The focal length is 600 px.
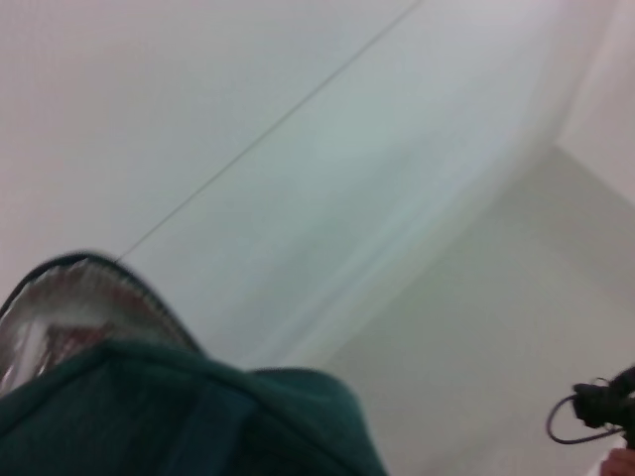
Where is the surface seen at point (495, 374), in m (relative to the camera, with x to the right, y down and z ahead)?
(0.403, 0.294, 1.330)

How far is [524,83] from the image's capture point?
3.141 ft

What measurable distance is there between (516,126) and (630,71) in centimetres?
33.8

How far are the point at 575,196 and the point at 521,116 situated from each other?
0.43 meters

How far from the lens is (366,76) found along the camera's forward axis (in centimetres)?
66.5

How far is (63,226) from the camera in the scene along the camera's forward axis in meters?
0.54

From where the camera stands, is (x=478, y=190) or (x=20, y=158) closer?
(x=20, y=158)

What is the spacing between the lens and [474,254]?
136.1cm

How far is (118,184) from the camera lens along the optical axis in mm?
542

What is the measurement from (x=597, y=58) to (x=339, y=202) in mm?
596

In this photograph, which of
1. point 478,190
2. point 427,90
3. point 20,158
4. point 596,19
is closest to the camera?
point 20,158

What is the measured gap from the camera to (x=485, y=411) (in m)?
1.32

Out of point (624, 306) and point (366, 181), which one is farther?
point (624, 306)

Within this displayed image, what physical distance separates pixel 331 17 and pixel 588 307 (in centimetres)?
105.2

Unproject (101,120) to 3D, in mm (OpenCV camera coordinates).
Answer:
(-164, -94, 478)

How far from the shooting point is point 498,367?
4.371 ft

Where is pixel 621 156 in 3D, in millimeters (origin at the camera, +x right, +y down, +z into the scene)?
(676, -184, 1330)

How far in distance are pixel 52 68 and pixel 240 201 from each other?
293 mm

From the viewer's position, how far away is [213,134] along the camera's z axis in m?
0.57

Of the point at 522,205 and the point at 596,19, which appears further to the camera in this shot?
the point at 522,205

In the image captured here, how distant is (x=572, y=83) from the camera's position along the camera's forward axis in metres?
1.10

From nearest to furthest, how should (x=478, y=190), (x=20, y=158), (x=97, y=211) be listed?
(x=20, y=158) → (x=97, y=211) → (x=478, y=190)
